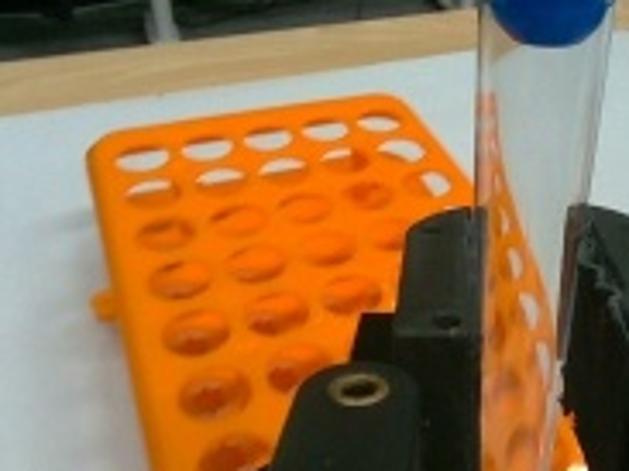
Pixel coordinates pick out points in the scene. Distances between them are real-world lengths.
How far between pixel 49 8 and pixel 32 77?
50.99 inches

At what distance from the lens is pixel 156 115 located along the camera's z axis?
393 millimetres

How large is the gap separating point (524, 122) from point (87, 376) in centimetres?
22.7

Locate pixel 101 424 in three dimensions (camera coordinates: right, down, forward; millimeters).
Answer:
(-66, 60, 251)

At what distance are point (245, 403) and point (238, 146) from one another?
119mm

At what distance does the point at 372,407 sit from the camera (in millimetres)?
69

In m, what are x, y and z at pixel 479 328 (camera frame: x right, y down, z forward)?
(0.018, 0.010, 0.078)

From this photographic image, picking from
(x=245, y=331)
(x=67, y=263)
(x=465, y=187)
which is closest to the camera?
(x=245, y=331)

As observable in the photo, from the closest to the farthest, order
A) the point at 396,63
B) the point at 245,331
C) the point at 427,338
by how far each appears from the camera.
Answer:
the point at 427,338 → the point at 245,331 → the point at 396,63

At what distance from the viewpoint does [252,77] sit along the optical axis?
460mm

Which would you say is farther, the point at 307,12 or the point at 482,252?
the point at 307,12

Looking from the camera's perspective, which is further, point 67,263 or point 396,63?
point 396,63

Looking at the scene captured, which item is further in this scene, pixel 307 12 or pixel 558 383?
pixel 307 12

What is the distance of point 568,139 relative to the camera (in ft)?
0.224

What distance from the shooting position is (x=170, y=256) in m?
0.240

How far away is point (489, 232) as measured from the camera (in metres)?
0.076

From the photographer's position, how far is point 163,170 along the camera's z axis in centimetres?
27.6

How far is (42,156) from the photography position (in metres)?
0.366

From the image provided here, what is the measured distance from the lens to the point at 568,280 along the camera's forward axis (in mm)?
77

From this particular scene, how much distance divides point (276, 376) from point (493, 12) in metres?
0.154

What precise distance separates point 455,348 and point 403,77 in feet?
1.202

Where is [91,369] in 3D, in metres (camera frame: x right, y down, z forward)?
(-0.073, 0.045, 0.269)

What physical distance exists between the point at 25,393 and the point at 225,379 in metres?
0.092
